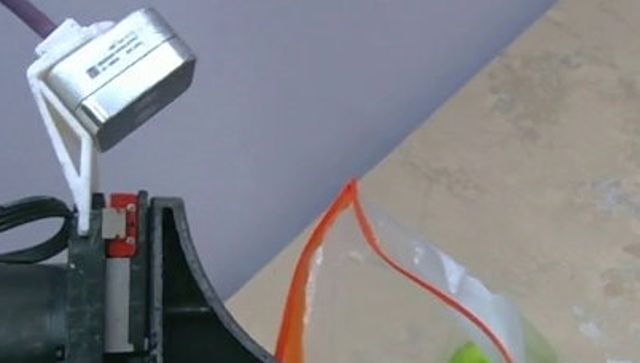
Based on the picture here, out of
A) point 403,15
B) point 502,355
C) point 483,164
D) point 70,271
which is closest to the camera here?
point 70,271

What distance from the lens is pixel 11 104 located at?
1.780 ft

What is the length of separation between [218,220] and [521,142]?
0.290m

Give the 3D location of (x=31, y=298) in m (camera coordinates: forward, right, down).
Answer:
(0.221, -0.086, 0.036)

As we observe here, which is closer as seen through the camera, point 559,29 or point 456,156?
point 456,156

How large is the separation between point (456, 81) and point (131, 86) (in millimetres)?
543

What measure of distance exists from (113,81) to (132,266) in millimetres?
57

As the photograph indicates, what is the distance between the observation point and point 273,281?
66.6 centimetres

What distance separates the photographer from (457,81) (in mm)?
726

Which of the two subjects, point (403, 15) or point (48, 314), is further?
point (403, 15)

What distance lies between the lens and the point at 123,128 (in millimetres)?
236

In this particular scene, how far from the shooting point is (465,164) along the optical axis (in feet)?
2.084

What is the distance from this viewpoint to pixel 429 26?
684 mm

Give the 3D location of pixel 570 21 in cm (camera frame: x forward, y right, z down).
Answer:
(68.9, 25.9, -16.6)

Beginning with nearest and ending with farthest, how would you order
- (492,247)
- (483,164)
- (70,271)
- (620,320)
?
(70,271) < (620,320) < (492,247) < (483,164)

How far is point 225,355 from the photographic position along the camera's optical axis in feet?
0.802

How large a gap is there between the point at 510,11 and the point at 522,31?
0.026 m

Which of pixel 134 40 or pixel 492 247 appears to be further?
pixel 492 247

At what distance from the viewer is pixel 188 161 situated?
62.7 cm

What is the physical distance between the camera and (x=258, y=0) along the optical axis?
1.949ft

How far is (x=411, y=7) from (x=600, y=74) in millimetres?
191

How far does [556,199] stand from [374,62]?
0.734 feet

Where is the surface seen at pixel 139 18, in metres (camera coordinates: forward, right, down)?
(0.234, -0.056, -0.052)
